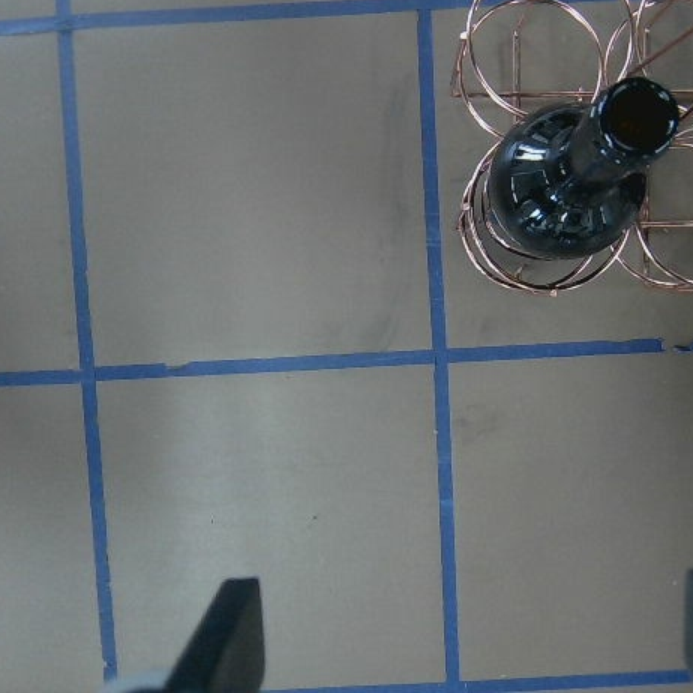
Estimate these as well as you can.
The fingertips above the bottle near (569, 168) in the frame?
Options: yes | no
no

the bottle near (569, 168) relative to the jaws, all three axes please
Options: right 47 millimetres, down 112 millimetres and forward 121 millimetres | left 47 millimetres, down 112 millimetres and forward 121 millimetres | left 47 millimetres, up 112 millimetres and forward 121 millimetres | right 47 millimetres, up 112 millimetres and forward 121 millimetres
right 47 millimetres, up 112 millimetres and forward 121 millimetres

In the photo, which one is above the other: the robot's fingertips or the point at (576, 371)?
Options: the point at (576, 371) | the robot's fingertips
the point at (576, 371)

